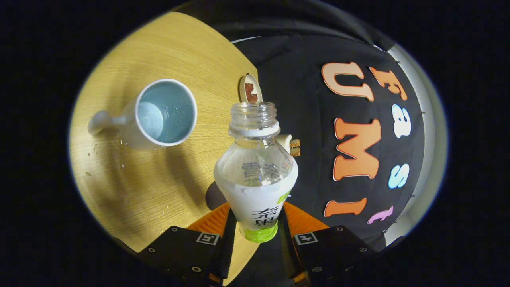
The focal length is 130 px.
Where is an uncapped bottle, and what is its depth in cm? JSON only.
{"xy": [257, 175], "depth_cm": 7.6}
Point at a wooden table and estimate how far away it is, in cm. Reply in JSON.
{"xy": [151, 191], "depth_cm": 15.9}
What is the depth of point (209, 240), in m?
0.061
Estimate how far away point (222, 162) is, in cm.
8.6
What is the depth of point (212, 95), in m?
0.340
